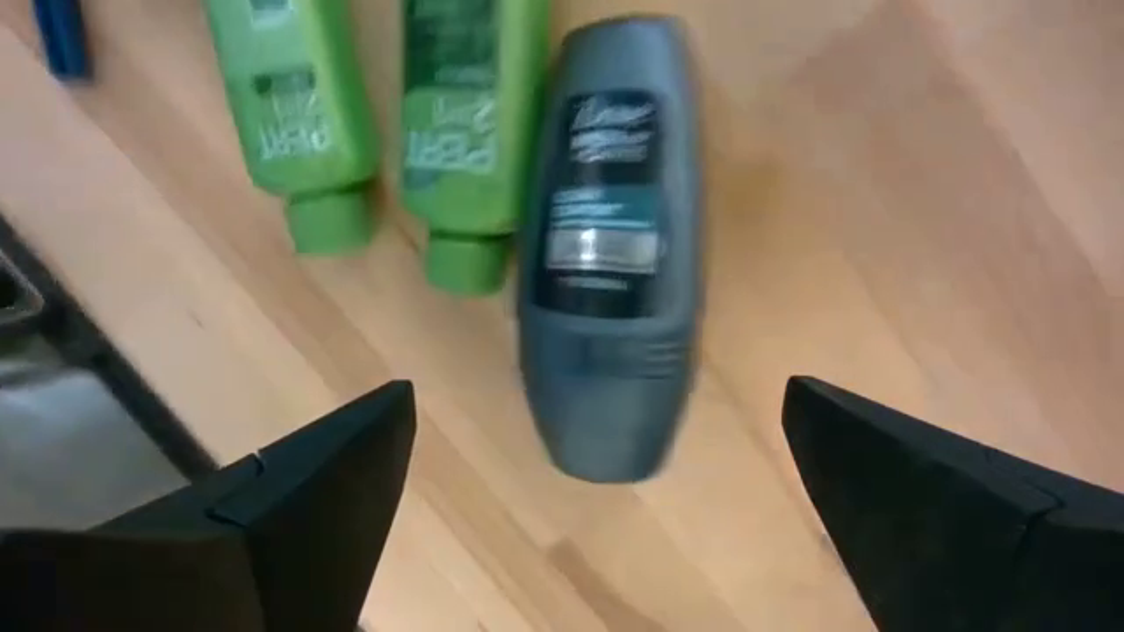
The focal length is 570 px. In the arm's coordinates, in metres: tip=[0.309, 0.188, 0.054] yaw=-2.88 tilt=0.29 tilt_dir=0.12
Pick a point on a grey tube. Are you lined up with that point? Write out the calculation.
Grey tube: pixel (606, 248)
Going straight down, the gripper lands at: (637, 366)
Error right in the image ≈ -0.009 m
Error up in the image ≈ 0.026 m
Image right, in the arm's axes = (cos(yaw), sin(yaw)) = (cos(-2.88), sin(-2.88)) = (-0.966, -0.259)
Image up, in the arm's axes = (-sin(yaw), cos(yaw)) = (0.259, -0.966)
Move = error right · image right + error up · image up = -0.009 · (-0.966, -0.259) + 0.026 · (0.259, -0.966) = (0.015, -0.023) m
Target = tip + move = (0.309, 0.188) + (0.015, -0.023) = (0.324, 0.165) m
Distance to move = √(0.015² + (-0.023)²) = 0.027 m
Lined up (within 0.02 m)? 0.027 ≥ 0.02, so no
